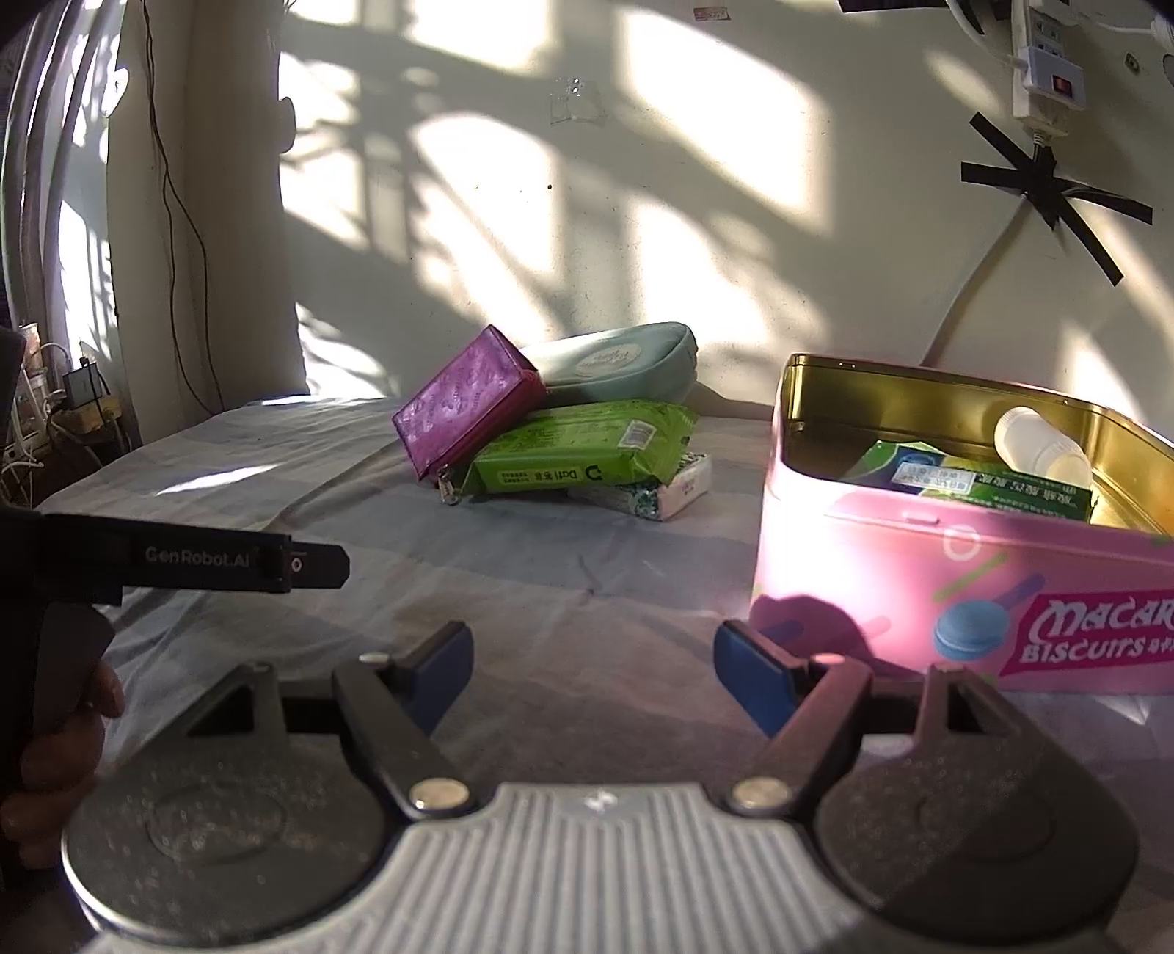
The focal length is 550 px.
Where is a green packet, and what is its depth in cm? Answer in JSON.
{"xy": [613, 442], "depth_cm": 28.4}
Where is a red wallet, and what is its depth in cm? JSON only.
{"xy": [486, 389], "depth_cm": 33.5}
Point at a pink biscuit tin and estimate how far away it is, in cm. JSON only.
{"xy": [907, 584], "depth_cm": 15.6}
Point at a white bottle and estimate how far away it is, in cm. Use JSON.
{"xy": [1029, 445], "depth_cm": 30.5}
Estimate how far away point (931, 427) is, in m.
0.405
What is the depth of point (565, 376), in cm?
38.5
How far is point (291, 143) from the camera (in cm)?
48.5
